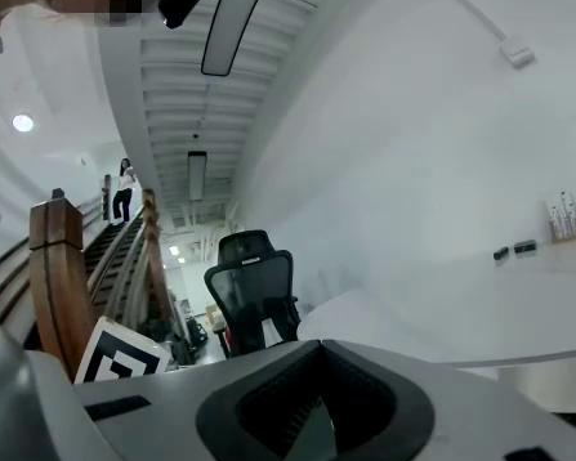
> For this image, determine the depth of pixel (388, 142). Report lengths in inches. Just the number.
27.8
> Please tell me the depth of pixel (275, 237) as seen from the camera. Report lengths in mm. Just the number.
1893
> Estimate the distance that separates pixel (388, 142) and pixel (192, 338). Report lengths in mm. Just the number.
3622
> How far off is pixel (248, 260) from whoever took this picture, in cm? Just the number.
103.2
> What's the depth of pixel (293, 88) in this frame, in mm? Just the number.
1299
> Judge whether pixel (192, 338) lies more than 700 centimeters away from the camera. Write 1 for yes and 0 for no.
0
